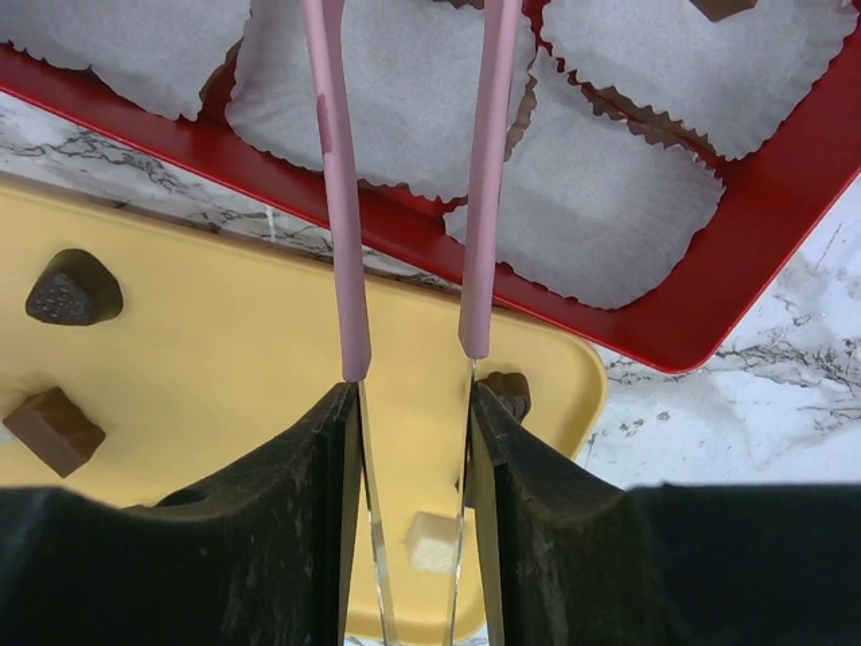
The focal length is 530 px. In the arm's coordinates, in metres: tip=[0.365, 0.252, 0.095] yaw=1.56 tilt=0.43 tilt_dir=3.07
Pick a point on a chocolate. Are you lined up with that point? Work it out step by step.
Chocolate: pixel (55, 429)
Spot straight below the gripper: (415, 300)
Error right in the image: about -0.155 m
Error up in the image: about -0.051 m
Image right, in the arm's axes = (cos(yaw), sin(yaw)) = (cos(1.56), sin(1.56)) = (0.011, 1.000)
Image up, in the arm's axes = (-sin(yaw), cos(yaw)) = (-1.000, 0.011)
Move = error right * image right + error up * image up = -0.155 * (0.011, 1.000) + (-0.051) * (-1.000, 0.011) = (0.049, -0.156) m
New position = tip + move = (0.365, 0.252) + (0.049, -0.156) = (0.414, 0.096) m
Distance to move = sqrt(0.049^2 + (-0.156)^2) = 0.164 m
Lined up (within 0.02 m)? 0.164 >= 0.02, so no
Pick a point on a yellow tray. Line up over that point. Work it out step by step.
Yellow tray: pixel (219, 350)
Spot straight below the gripper: (415, 300)
Error right in the image: about -0.086 m
Error up in the image: about -0.023 m
Image right, in the arm's axes = (cos(yaw), sin(yaw)) = (cos(1.56), sin(1.56)) = (0.011, 1.000)
Image up, in the arm's axes = (-sin(yaw), cos(yaw)) = (-1.000, 0.011)
Move = error right * image right + error up * image up = -0.086 * (0.011, 1.000) + (-0.023) * (-1.000, 0.011) = (0.022, -0.086) m
New position = tip + move = (0.365, 0.252) + (0.022, -0.086) = (0.387, 0.166) m
Distance to move = sqrt(0.022^2 + (-0.086)^2) = 0.089 m
Lined up to begin with (within 0.02 m)? 0.089 >= 0.02, so no
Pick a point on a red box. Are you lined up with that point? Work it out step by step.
Red box: pixel (782, 189)
Spot straight below the gripper: (415, 300)
Error right in the image: about 0.113 m
Error up in the image: about 0.049 m
Image right, in the arm's axes = (cos(yaw), sin(yaw)) = (cos(1.56), sin(1.56)) = (0.011, 1.000)
Image up, in the arm's axes = (-sin(yaw), cos(yaw)) = (-1.000, 0.011)
Move = error right * image right + error up * image up = 0.113 * (0.011, 1.000) + 0.049 * (-1.000, 0.011) = (-0.048, 0.114) m
New position = tip + move = (0.365, 0.252) + (-0.048, 0.114) = (0.317, 0.366) m
Distance to move = sqrt((-0.048)^2 + 0.114^2) = 0.124 m
Lined up (within 0.02 m)? 0.124 >= 0.02, so no
